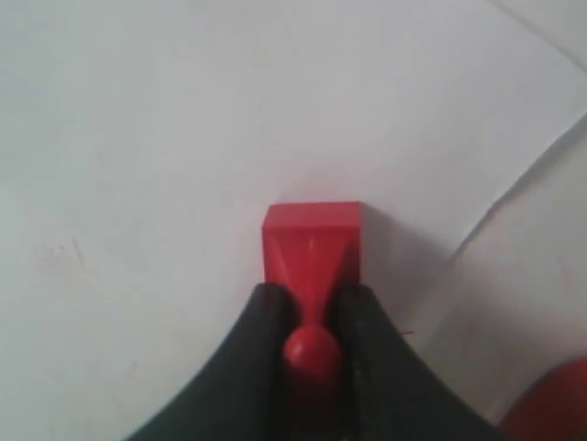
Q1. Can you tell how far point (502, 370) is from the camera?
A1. Somewhere near 13.4 centimetres.

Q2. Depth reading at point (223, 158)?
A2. It's about 12.7 centimetres away.

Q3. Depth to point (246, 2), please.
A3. Estimated at 11.6 centimetres.

